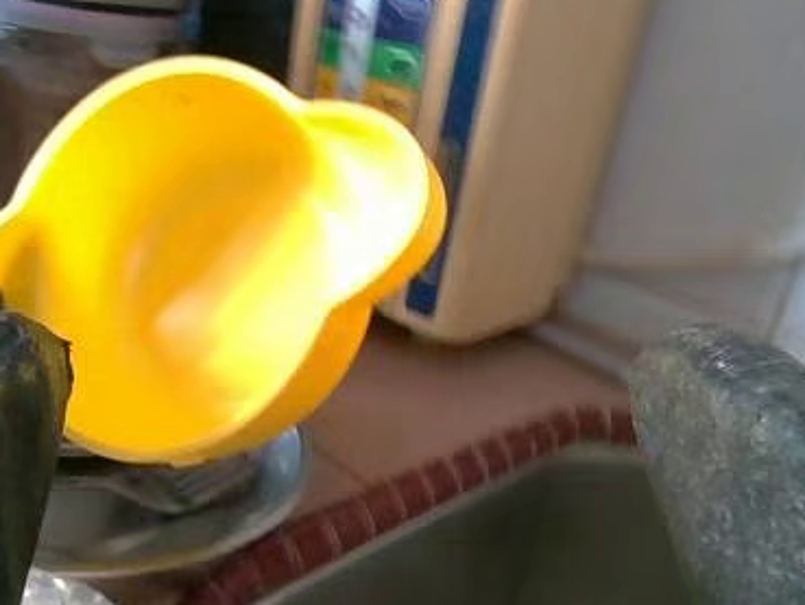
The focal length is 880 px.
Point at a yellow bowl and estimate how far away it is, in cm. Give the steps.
Location: (208, 228)
Opposite edges: (47, 138), (348, 366)
Span in the image = √((348 - 47)² + (366 - 138)²) = 378 px
Actual span ≈ 11.8 cm
Depth = focal length · actual span / span in the image = 880 · 11.8 / 378 = 27.5 cm
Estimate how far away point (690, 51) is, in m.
0.490
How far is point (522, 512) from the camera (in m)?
0.414
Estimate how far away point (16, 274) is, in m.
0.276
